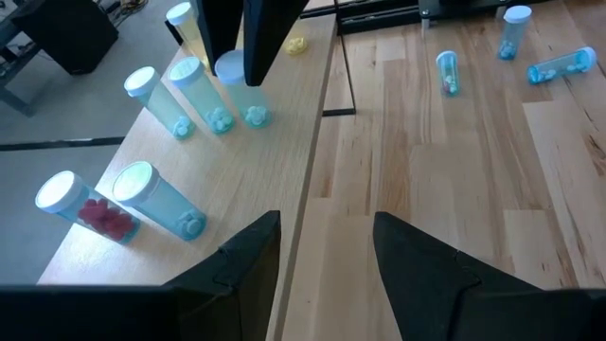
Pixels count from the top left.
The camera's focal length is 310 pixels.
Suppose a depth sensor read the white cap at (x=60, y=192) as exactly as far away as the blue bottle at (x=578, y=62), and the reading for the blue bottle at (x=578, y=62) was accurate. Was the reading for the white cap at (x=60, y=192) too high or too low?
too high
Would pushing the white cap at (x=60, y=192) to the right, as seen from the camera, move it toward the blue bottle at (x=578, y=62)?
yes
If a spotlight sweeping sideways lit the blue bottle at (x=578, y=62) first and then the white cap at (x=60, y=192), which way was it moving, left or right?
left
